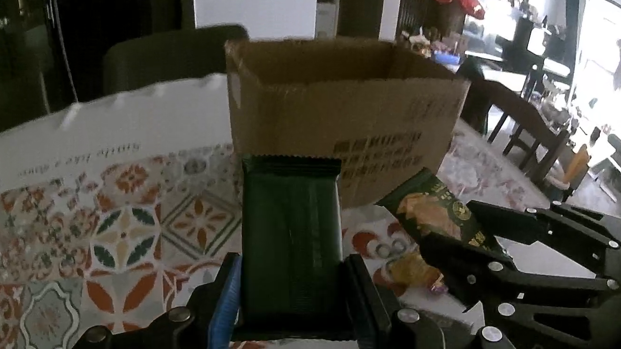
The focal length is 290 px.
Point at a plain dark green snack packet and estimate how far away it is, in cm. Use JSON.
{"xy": [292, 217], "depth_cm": 13.1}
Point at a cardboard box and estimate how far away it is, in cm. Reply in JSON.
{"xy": [368, 104], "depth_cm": 22.6}
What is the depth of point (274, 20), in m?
1.240
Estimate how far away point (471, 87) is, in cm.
63.0
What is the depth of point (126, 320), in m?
0.206
